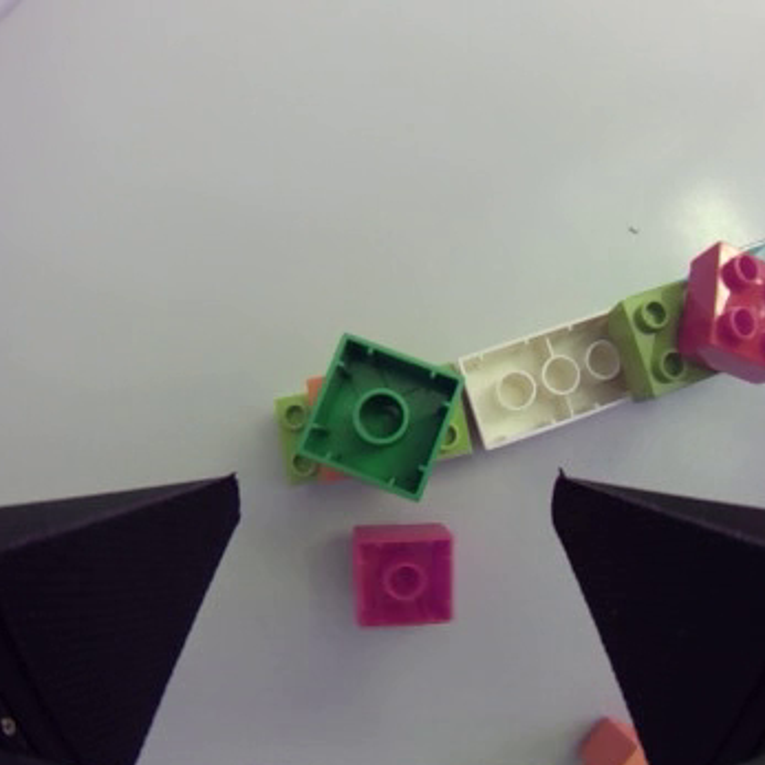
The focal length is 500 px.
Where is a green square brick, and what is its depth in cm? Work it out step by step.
Location: (375, 415)
Opposite edges: (363, 478), (406, 356)
Size in pixels = sqrt((406 - 363)^2 + (478 - 356)^2) = 129 px
Real size ≈ 3.2 cm
Depth = focal length * real size / size in pixels = 500 * 3.2 / 129 = 12.4 cm
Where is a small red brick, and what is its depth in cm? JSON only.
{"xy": [404, 576], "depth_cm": 15.1}
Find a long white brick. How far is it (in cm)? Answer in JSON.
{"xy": [547, 382], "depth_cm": 16.0}
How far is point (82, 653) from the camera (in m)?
0.052
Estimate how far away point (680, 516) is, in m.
0.064
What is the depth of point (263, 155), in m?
0.213
